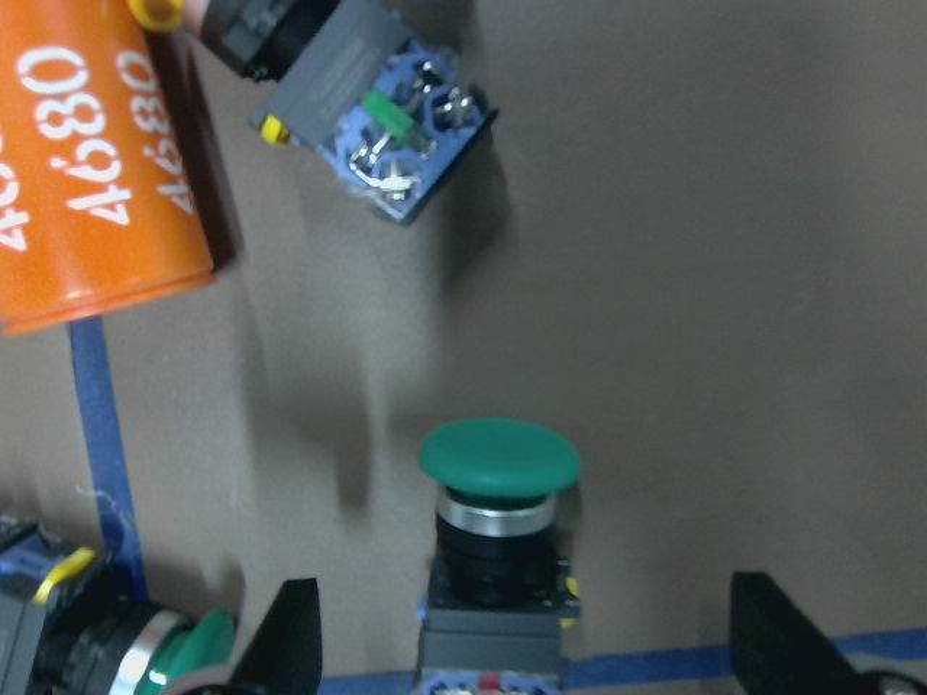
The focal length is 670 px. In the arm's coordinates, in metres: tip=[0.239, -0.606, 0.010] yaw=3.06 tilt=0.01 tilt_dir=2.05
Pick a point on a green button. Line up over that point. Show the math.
Green button: pixel (490, 456)
Going straight down, the gripper lands at: (519, 590)
Gap right in the image ~ -0.007 m
Gap up in the image ~ 0.034 m
Image right, in the arm's axes = (cos(yaw), sin(yaw)) = (cos(3.06), sin(3.06)) = (-0.997, 0.082)
Image up, in the arm's axes = (-sin(yaw), cos(yaw)) = (-0.082, -0.997)
Move = gap right * image right + gap up * image up = -0.007 * (-0.997, 0.082) + 0.034 * (-0.082, -0.997) = (0.004, -0.034) m
Goal = tip + move = (0.239, -0.606) + (0.004, -0.034) = (0.243, -0.640) m
Distance to move = sqrt(0.004**2 + (-0.034)**2) = 0.034 m
Lined up already (within 0.02 m)? 0.034 >= 0.02, so no
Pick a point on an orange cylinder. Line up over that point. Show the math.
Orange cylinder: pixel (102, 232)
Going straight down, the gripper lands at: (519, 590)
Gap right in the image ~ -0.082 m
Gap up in the image ~ 0.085 m
Image right, in the arm's axes = (cos(yaw), sin(yaw)) = (cos(3.06), sin(3.06)) = (-0.997, 0.082)
Image up, in the arm's axes = (-sin(yaw), cos(yaw)) = (-0.082, -0.997)
Move = gap right * image right + gap up * image up = -0.082 * (-0.997, 0.082) + 0.085 * (-0.082, -0.997) = (0.075, -0.091) m
Goal = tip + move = (0.239, -0.606) + (0.075, -0.091) = (0.314, -0.697) m
Distance to move = sqrt(0.075**2 + (-0.091)**2) = 0.118 m
Lined up already (within 0.02 m)? 0.118 >= 0.02, so no
